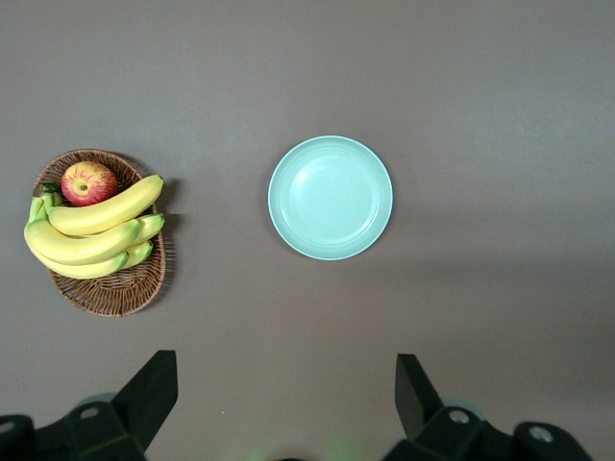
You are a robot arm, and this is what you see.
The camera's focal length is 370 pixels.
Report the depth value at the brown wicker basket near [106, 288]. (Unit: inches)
25 in from the camera.
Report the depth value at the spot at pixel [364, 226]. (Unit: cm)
Its depth is about 61 cm.
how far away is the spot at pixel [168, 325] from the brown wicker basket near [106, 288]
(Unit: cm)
Looks like 12 cm.
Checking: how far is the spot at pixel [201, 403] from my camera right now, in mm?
686 mm from the camera.
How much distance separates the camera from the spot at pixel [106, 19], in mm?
That's 584 mm.
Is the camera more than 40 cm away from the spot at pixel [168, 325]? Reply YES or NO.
YES
